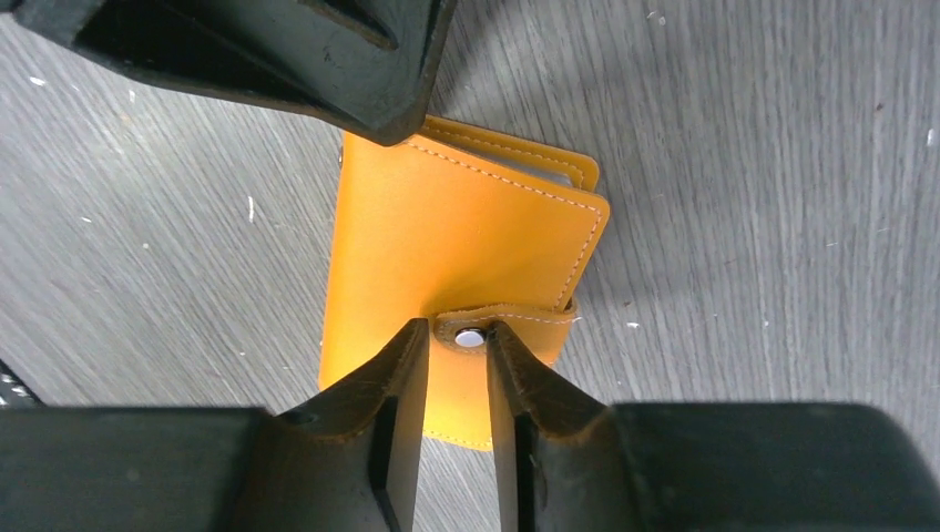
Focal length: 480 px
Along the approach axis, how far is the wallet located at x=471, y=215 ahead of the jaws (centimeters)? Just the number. 1.5
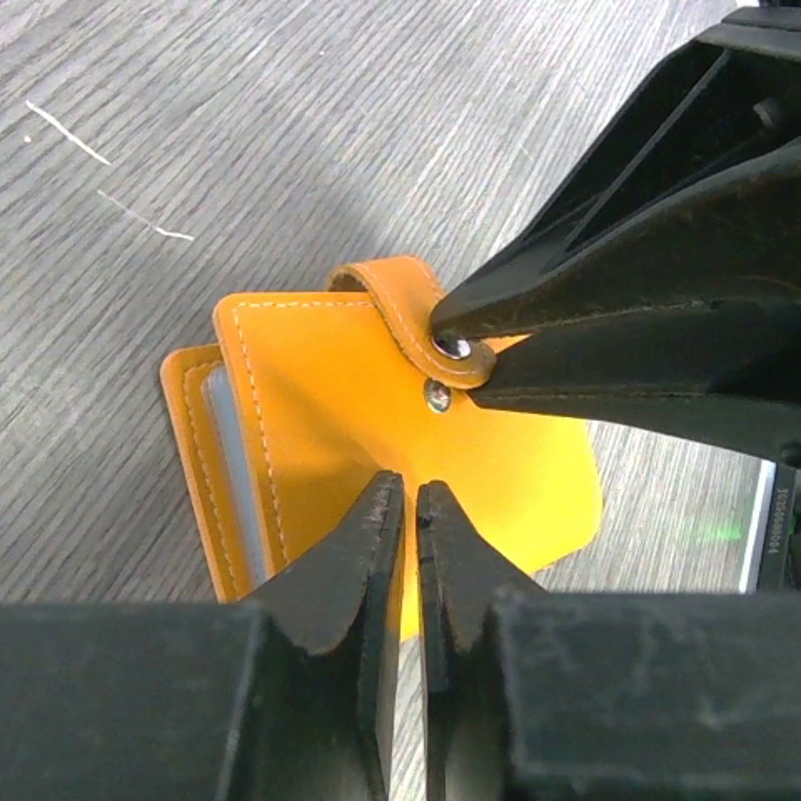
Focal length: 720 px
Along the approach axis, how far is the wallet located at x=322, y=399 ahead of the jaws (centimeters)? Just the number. 1.1
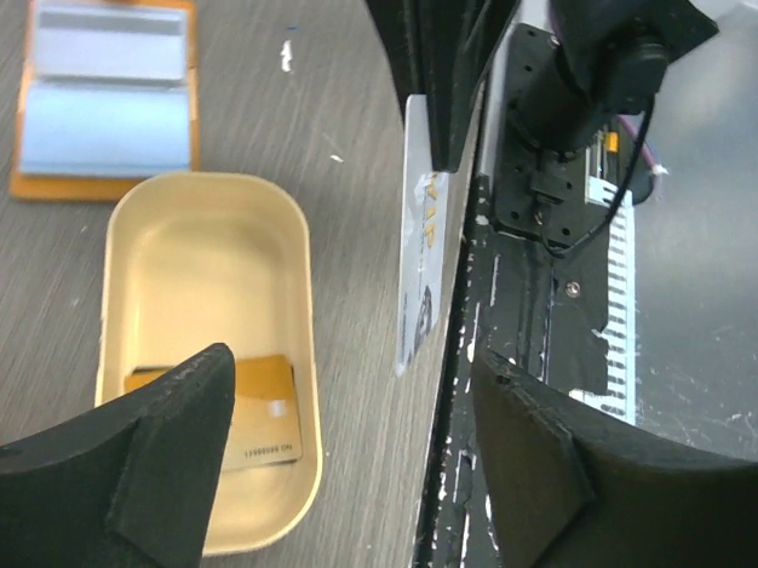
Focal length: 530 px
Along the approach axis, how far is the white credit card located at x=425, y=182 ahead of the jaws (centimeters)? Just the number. 5.0
